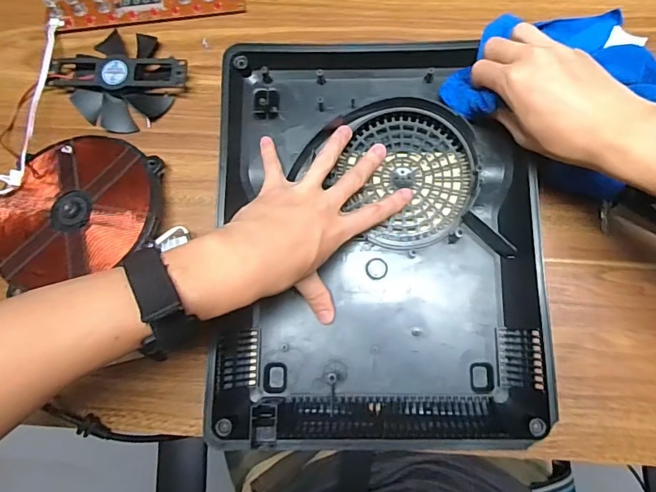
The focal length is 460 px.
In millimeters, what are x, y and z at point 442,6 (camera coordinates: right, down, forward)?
(122, -254, 478)

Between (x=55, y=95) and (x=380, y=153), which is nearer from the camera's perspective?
(x=380, y=153)

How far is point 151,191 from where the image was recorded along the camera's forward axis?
0.437 metres

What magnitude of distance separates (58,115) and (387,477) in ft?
1.667

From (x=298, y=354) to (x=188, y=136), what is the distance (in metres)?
0.243

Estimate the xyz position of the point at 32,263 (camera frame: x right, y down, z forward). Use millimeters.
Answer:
(-266, 16, 441)

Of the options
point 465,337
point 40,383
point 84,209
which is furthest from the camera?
point 84,209

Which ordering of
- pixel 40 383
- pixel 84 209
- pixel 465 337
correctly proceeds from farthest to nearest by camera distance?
pixel 84 209 > pixel 465 337 > pixel 40 383

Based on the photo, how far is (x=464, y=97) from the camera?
38.4 cm

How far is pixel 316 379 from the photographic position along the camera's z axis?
0.418 m

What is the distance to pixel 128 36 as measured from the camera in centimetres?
48.2

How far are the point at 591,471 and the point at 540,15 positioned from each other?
59.8 centimetres

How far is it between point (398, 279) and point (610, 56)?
0.276 metres

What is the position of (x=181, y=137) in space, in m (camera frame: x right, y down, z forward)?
(-0.146, -0.110, 0.474)

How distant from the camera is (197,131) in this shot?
1.565ft

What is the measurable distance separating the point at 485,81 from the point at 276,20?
24.3 centimetres

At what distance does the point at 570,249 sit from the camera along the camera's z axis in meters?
0.417

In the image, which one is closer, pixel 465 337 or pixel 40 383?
pixel 40 383

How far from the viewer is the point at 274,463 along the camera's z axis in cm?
54.9

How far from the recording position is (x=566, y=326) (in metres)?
0.411

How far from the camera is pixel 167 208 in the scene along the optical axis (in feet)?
1.496

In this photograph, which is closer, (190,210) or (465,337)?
(465,337)

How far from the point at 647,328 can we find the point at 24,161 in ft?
1.962
